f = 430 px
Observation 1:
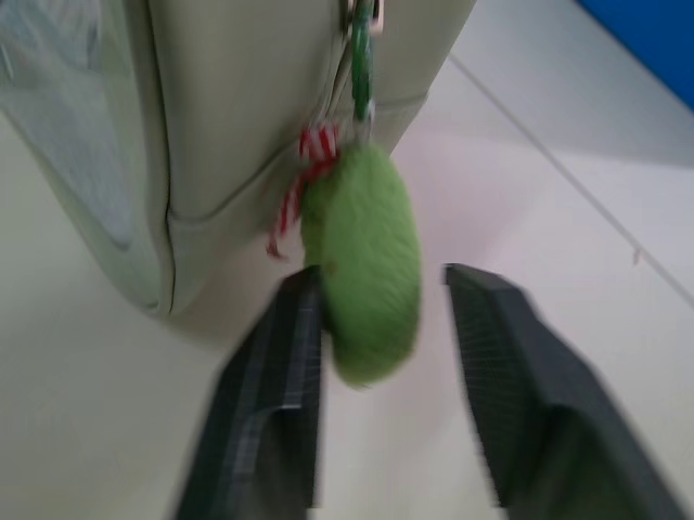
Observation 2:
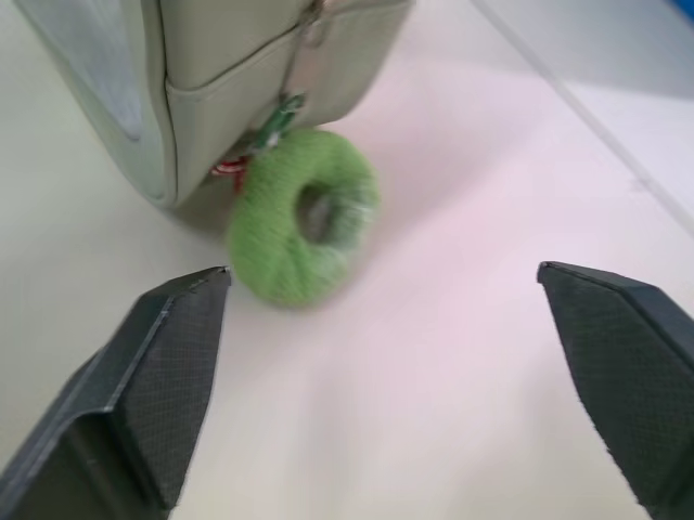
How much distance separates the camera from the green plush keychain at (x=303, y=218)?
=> About 178 mm.
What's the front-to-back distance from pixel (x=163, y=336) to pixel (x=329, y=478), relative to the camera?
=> About 72 mm.
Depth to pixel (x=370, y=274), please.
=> About 177 mm.
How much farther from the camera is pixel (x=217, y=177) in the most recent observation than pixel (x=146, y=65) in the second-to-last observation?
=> 115 mm.
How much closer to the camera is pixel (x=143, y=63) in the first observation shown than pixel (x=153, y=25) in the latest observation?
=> 29 mm.
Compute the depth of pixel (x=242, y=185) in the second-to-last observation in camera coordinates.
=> About 101 mm.
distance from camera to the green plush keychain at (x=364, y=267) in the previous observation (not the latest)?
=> About 86 mm.
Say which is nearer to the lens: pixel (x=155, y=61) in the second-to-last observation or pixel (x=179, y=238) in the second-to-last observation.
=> Pixel (x=155, y=61) in the second-to-last observation.
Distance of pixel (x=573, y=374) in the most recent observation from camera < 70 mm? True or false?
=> False.
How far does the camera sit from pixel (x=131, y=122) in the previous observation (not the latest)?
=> About 72 mm.
